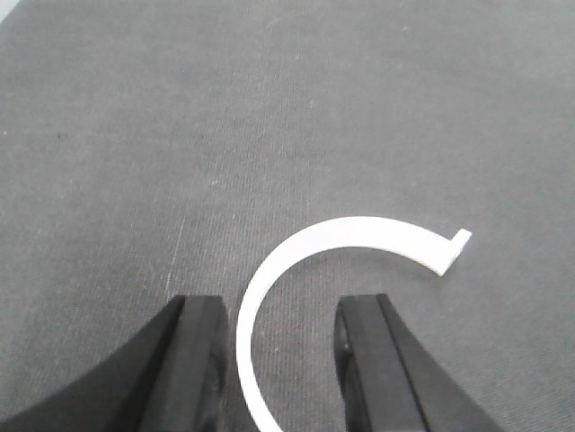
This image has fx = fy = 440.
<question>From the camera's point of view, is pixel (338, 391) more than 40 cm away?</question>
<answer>no</answer>
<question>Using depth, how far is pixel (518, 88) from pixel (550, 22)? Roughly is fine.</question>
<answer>16 cm</answer>
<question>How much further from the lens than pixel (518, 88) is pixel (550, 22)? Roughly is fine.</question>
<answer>9 cm</answer>
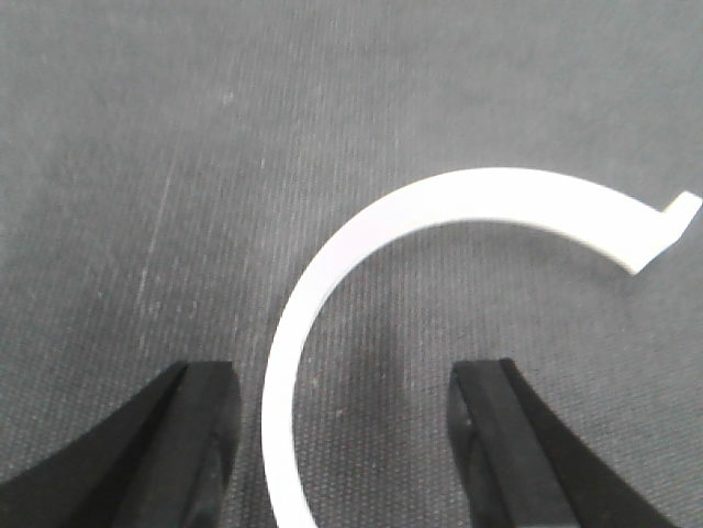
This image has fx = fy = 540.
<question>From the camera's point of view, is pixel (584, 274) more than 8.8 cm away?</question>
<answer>yes</answer>
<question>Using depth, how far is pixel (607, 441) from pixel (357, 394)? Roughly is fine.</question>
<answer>8 cm</answer>
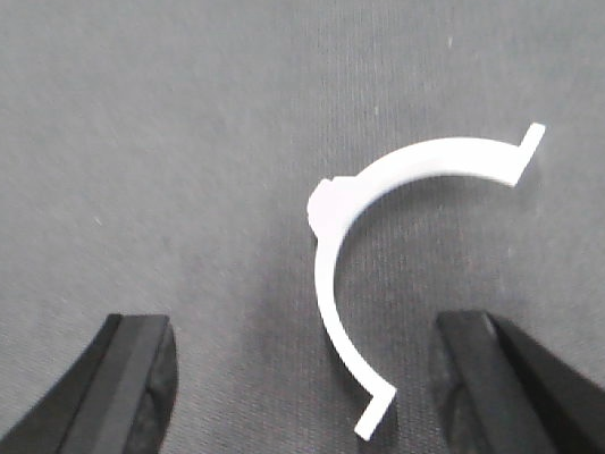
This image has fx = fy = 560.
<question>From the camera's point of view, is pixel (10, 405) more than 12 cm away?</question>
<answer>yes</answer>
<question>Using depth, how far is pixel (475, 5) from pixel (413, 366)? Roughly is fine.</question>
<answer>20 cm</answer>
